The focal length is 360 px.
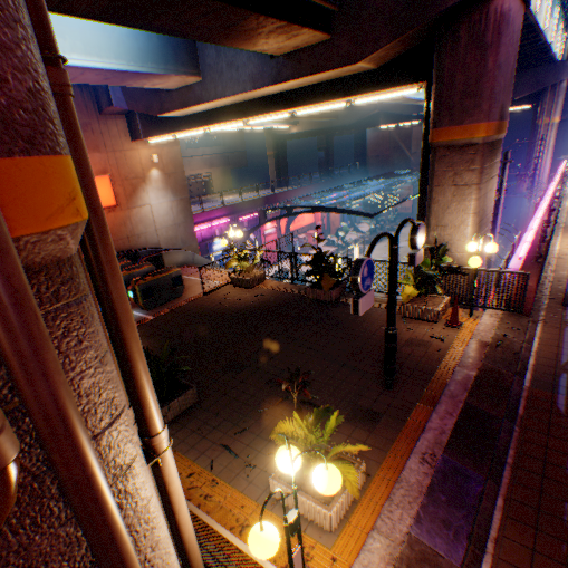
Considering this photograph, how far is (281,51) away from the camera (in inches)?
464

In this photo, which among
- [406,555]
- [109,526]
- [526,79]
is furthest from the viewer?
[526,79]

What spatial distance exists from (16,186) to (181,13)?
8.18m

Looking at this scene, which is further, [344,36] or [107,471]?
[344,36]

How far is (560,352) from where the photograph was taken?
870 cm

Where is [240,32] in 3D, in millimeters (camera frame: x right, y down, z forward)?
(-1132, -6260, 9489)

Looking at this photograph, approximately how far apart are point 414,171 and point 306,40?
42966mm

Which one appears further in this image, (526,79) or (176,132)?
(526,79)

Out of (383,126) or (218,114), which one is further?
(383,126)

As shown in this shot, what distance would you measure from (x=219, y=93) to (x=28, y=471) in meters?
14.4

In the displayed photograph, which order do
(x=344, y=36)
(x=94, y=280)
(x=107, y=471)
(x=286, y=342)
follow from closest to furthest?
(x=107, y=471), (x=94, y=280), (x=286, y=342), (x=344, y=36)

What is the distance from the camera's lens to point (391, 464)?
5684 mm

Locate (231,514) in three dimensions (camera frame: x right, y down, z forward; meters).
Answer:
(-0.78, 3.43, 4.99)

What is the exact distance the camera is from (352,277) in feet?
18.0

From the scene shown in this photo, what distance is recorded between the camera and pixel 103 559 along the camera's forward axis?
1759 millimetres

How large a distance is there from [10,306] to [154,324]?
11.1 meters

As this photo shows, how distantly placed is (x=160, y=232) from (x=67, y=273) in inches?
842

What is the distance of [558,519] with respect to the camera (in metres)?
4.88

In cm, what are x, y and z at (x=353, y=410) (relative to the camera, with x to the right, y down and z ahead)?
(136, 253, 701)

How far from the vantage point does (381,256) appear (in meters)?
38.4

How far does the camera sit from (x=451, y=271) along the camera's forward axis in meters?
10.0

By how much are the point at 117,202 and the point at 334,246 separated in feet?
93.3

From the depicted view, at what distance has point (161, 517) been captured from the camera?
8.47 feet
